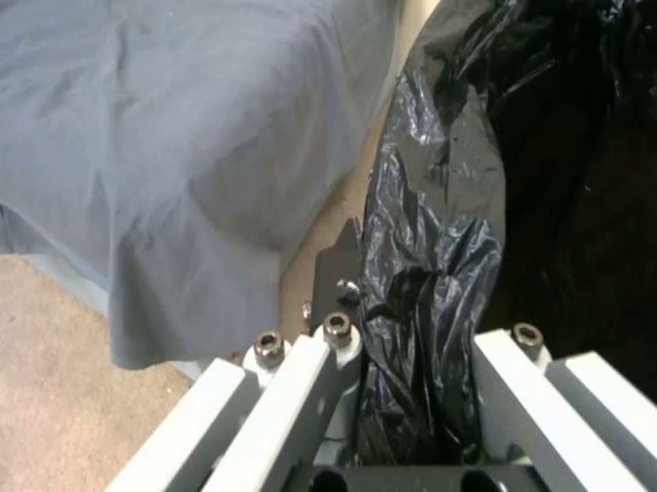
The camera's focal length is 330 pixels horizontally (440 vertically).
Input: Camera-to-point column 30, row 87 range? Use a full sentence.
Output: Seen from the camera, point column 30, row 87 lies at a depth of 36.4 centimeters.
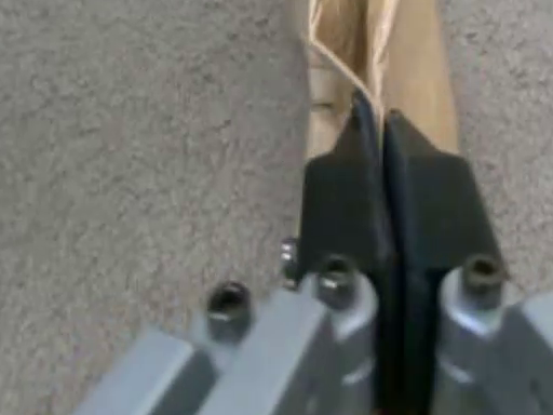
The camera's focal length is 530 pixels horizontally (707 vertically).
Input: Camera-to-point column 24, row 116 range? Use a full sentence.
Output: Seen from the camera, point column 24, row 116 lies at a depth of 17.1 centimeters.
